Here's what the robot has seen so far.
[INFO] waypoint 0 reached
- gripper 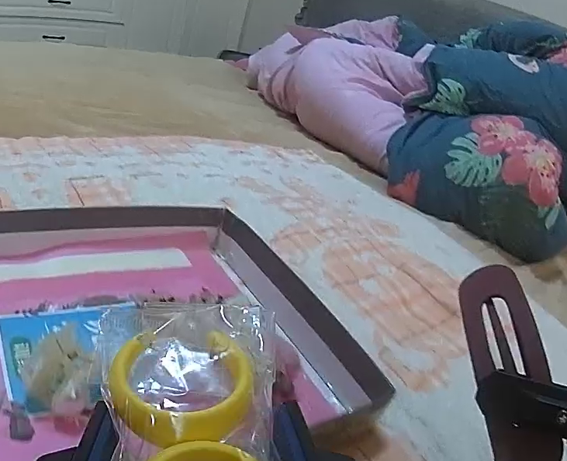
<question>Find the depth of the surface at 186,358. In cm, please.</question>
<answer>11.5 cm</answer>
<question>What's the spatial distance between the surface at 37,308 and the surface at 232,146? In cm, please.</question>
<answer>50.8 cm</answer>
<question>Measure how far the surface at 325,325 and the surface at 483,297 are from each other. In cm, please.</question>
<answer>13.5 cm</answer>
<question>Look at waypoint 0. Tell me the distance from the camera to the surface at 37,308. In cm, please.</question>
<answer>27.7 cm</answer>
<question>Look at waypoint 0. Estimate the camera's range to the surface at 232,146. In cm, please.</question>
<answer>74.5 cm</answer>
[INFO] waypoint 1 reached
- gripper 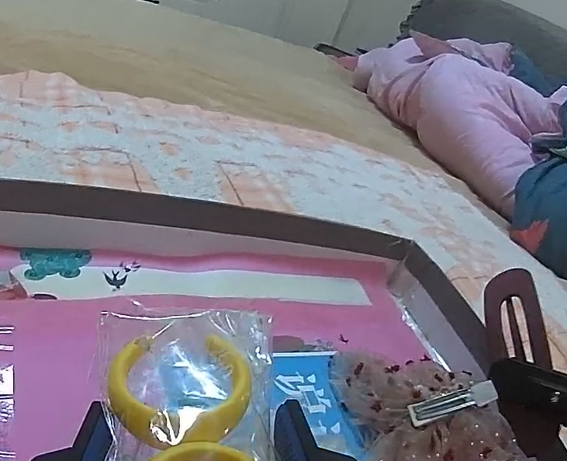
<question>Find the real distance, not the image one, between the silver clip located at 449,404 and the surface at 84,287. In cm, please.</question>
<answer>18.0 cm</answer>
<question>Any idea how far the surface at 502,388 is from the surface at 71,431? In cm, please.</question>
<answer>19.0 cm</answer>
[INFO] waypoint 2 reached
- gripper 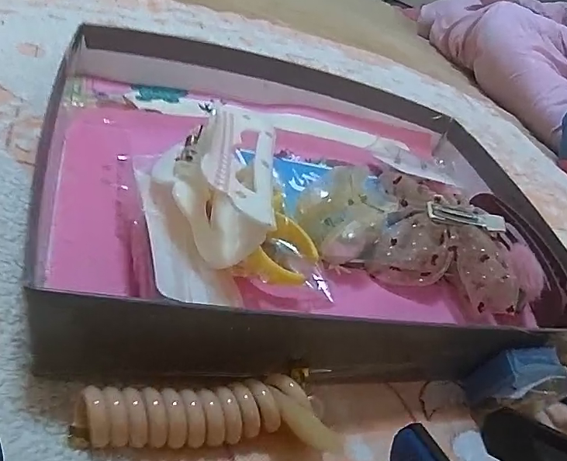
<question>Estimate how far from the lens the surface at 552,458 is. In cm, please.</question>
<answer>12.6 cm</answer>
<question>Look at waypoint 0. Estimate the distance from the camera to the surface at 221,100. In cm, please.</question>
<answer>113.6 cm</answer>
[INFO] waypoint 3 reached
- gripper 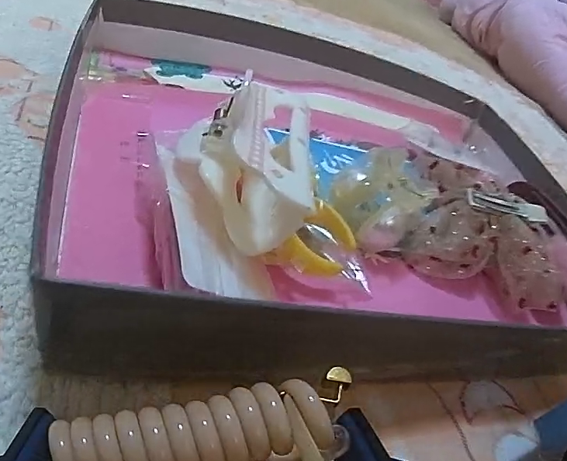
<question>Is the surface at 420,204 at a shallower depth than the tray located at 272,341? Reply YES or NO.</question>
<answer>NO</answer>
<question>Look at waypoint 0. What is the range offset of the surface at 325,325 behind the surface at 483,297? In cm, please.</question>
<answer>11.3 cm</answer>
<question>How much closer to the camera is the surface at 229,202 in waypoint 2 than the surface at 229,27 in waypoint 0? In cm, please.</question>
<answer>272.1 cm</answer>
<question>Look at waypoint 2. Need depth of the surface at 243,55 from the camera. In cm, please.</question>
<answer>31.3 cm</answer>
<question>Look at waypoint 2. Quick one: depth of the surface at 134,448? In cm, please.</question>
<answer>11.7 cm</answer>
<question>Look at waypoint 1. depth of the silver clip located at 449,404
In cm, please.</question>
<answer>19.5 cm</answer>
